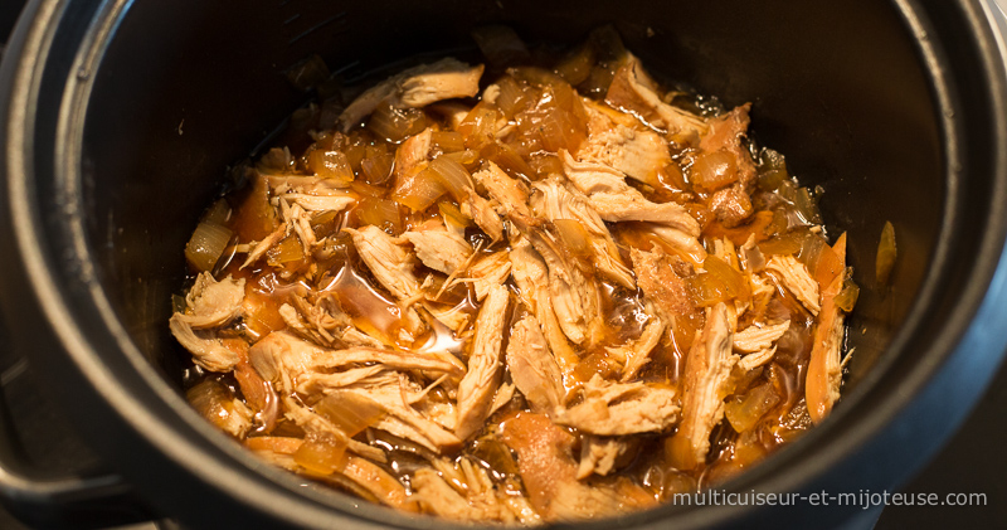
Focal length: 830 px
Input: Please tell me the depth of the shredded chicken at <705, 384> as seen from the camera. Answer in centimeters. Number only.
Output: 26.0
